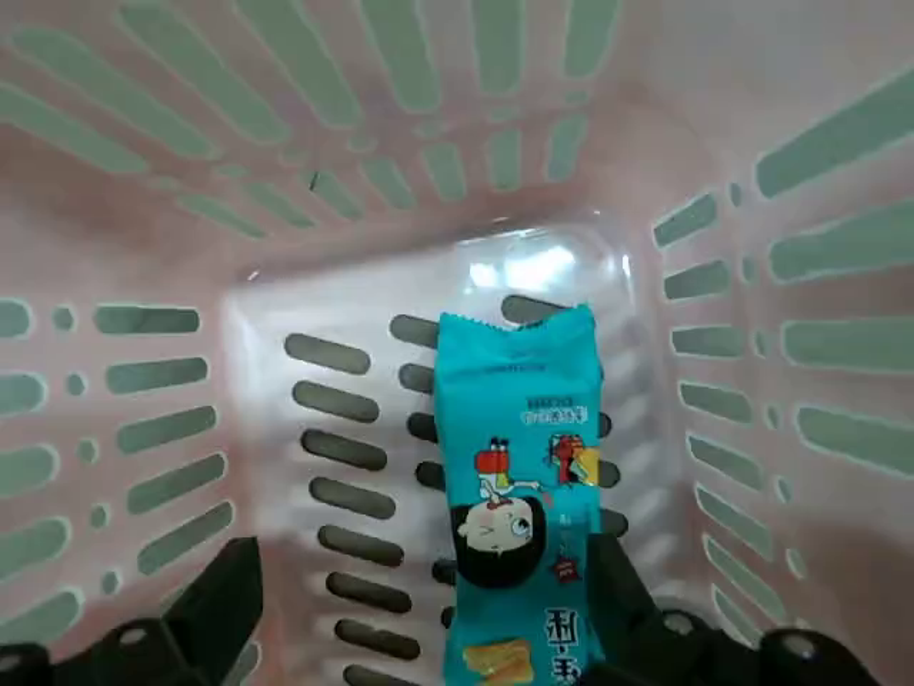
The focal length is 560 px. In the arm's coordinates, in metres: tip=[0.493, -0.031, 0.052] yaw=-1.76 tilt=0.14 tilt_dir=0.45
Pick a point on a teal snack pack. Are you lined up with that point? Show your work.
Teal snack pack: at (520, 485)
Going straight down, the gripper lands at: (447, 493)
Offset right in the image ≈ 0.026 m
Offset up in the image ≈ 0.012 m
Image right, in the arm's axes = (cos(yaw), sin(yaw)) = (cos(-1.76), sin(-1.76)) = (-0.188, -0.982)
Image up, in the arm's axes = (-sin(yaw), cos(yaw)) = (0.982, -0.188)
Move = offset right × image right + offset up × image up = 0.026 × (-0.188, -0.982) + 0.012 × (0.982, -0.188) = (0.007, -0.028) m
New position = tip + move = (0.493, -0.031) + (0.007, -0.028) = (0.500, -0.059) m
Distance to move = √(0.007² + (-0.028)²) = 0.029 m
Lined up (within 0.02 m)? 0.029 ≥ 0.02, so no
